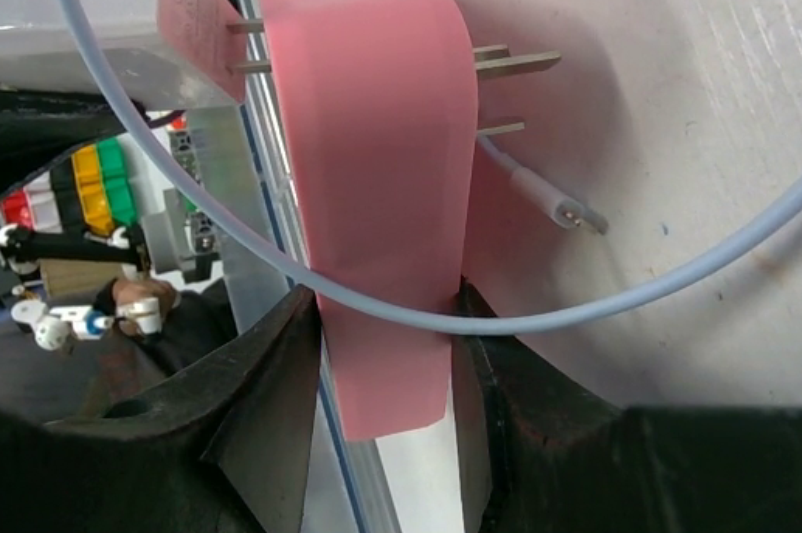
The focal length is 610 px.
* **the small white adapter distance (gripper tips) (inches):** 3.3
